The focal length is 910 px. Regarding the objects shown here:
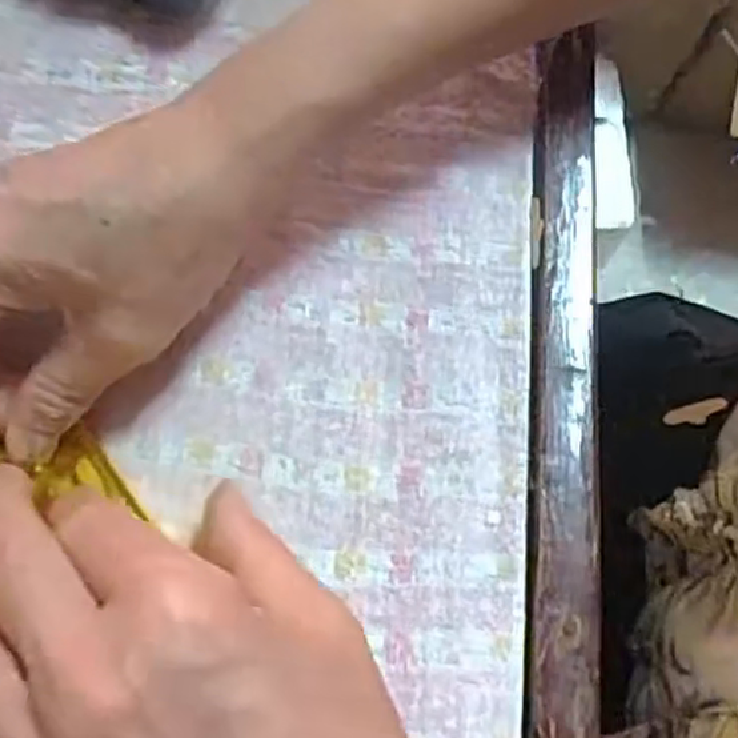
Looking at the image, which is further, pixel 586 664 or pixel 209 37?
pixel 209 37

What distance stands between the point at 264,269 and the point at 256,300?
12mm

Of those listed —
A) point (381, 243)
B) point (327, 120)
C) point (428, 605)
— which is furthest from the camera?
point (381, 243)

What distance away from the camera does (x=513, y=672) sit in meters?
0.295

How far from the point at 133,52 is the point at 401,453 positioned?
19.3cm

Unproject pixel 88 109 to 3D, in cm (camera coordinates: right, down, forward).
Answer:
(-11.0, -10.2, 35.3)

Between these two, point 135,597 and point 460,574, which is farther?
point 460,574

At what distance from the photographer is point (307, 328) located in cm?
33.3

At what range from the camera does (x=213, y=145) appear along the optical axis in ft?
0.858

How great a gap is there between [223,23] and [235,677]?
269 millimetres

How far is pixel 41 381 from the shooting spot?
289 mm

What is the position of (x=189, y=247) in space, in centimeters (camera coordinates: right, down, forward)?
(-5.3, -3.6, 26.8)

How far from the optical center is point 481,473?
31.5 centimetres

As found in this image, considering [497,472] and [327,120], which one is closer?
[327,120]

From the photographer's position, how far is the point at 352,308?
336 mm

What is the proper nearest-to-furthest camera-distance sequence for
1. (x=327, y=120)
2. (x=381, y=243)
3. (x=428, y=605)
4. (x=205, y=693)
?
1. (x=205, y=693)
2. (x=327, y=120)
3. (x=428, y=605)
4. (x=381, y=243)

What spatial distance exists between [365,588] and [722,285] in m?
0.976

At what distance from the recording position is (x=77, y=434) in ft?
1.028

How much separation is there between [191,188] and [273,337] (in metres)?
0.083

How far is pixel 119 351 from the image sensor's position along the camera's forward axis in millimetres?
280

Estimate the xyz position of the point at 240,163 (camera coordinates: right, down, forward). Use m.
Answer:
(-0.038, -0.061, 0.265)

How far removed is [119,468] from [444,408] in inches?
4.45

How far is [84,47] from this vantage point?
0.360 meters
